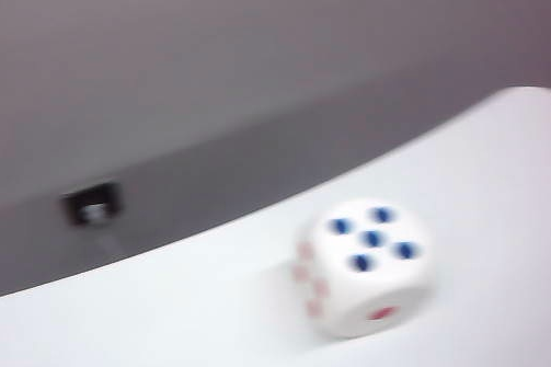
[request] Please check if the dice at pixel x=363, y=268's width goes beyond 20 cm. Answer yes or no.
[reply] No.
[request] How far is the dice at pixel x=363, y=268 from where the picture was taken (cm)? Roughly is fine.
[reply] Somewhere near 36 cm.
